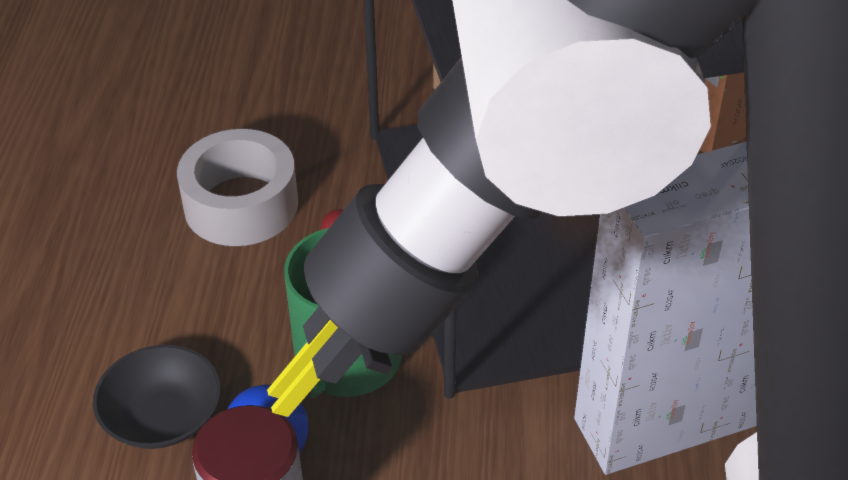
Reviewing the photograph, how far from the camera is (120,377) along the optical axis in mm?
1078

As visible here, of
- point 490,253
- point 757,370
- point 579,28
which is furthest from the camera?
point 490,253

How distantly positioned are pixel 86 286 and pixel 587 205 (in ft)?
2.237

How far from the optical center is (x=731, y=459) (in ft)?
2.948

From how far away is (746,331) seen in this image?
0.957 meters

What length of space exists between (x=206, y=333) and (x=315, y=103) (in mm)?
313

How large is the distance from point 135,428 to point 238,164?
302mm

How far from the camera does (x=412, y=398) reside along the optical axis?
1.084 meters

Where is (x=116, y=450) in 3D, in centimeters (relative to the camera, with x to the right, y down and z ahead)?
(-24.5, 16.8, 105.1)

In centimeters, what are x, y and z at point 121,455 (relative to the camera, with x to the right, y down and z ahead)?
(-24.1, 17.1, 104.7)

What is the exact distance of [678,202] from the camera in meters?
0.858

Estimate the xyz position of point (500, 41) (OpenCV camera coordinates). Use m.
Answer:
(0.033, -0.086, 0.567)

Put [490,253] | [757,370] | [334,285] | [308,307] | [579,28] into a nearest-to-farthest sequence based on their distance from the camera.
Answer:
[579,28]
[334,285]
[757,370]
[308,307]
[490,253]

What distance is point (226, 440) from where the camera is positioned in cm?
92.4

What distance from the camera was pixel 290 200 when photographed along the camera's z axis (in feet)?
3.973

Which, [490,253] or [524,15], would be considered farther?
[490,253]

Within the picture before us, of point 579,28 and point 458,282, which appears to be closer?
point 579,28

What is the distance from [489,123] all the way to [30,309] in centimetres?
70.6

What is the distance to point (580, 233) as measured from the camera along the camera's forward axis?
1.202 m

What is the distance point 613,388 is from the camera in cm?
96.2

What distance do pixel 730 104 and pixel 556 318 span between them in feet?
0.938

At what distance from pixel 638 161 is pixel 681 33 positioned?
70 mm

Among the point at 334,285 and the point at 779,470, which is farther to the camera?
the point at 779,470
